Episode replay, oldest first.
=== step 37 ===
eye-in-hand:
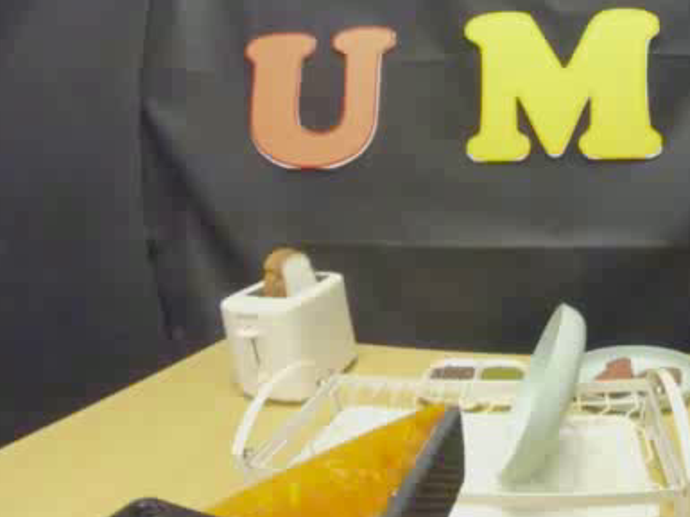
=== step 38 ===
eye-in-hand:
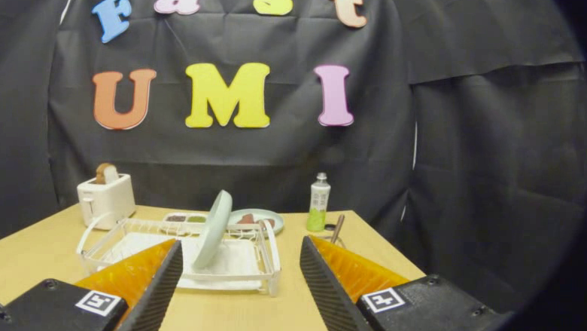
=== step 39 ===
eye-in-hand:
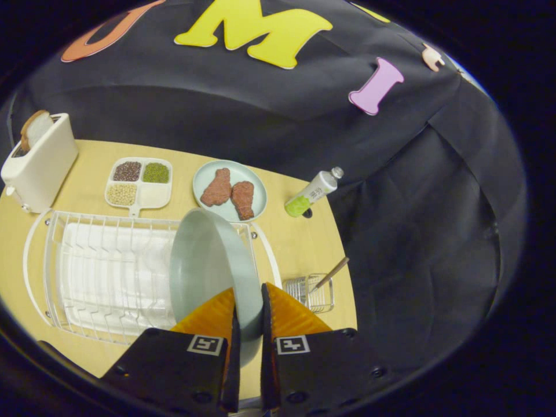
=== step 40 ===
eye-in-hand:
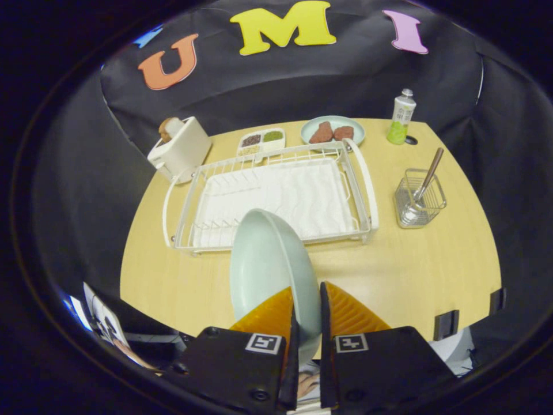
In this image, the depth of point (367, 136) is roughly 0.520 m.
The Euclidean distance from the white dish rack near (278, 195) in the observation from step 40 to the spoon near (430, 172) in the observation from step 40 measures 0.342 m.
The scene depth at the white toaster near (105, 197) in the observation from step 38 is 0.549 m.
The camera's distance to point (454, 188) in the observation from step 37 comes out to 1.023 m.
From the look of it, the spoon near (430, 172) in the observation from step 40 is 0.250 m from the camera.
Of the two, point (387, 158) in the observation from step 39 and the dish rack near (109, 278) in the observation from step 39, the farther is point (387, 158) in the observation from step 39.
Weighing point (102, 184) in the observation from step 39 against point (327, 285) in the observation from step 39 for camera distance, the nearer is point (102, 184) in the observation from step 39.
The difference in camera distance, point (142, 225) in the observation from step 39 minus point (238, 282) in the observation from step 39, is 0.211 m.
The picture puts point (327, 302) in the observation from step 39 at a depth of 0.457 m.
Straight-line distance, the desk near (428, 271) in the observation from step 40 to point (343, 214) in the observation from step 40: 0.236 m.
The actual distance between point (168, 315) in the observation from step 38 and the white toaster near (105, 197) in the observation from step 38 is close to 0.467 m.
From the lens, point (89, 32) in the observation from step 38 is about 0.691 m away.
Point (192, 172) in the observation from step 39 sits 0.482 m from the camera.
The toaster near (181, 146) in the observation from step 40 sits 0.488 m from the camera.
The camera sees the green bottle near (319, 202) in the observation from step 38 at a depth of 0.751 m.
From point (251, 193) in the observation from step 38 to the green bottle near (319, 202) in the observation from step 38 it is 0.363 m.
